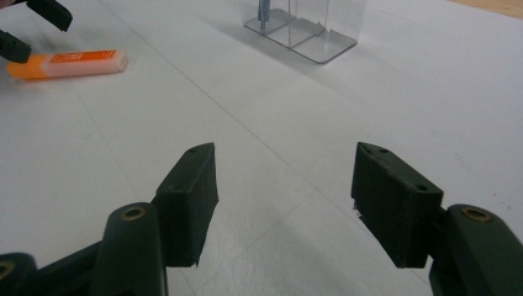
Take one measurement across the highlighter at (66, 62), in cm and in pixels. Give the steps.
Actual span ≈ 2.4 cm
Edge pixels: (66, 53), (68, 75)
Apparent span = √((68 − 66)² + (75 − 53)²) = 22 px
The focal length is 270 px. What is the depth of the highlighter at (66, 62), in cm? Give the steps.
Distance from the camera = focal length × actual span ÷ apparent span = 270 × 2.4 ÷ 22 = 29.5 cm
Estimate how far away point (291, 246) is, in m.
0.151
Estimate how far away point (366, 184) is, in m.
0.090
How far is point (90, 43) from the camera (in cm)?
32.6
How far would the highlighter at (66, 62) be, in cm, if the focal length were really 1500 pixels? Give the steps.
Distance from the camera = focal length × actual span ÷ apparent span = 1500 × 2.4 ÷ 22 = 163.6 cm
